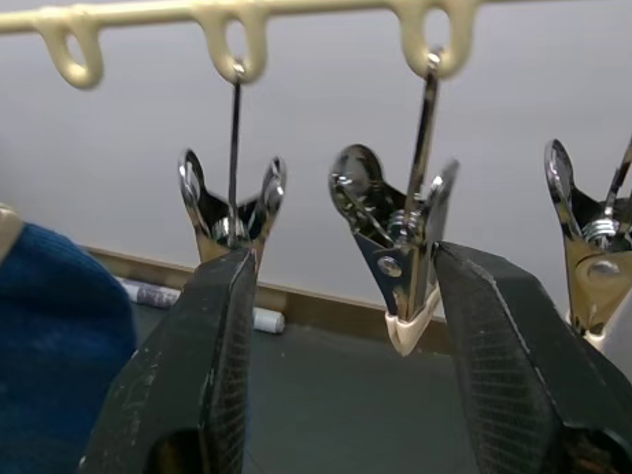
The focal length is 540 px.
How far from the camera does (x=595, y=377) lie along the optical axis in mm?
66

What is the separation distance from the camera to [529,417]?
6.7 centimetres

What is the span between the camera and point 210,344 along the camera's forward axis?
0.070m

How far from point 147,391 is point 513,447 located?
48 millimetres

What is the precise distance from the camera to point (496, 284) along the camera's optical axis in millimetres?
80

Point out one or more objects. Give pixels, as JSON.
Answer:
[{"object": "empty clip", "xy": [399, 250]}]

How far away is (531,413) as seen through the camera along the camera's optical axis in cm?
6.7

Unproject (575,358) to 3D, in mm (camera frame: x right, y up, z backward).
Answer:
(32, -15, -68)

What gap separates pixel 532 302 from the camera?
7.6 centimetres

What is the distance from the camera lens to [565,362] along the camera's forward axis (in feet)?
0.222

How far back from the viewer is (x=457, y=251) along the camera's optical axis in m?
0.101

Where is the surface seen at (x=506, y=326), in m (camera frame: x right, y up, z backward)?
(0.026, -0.012, -0.074)
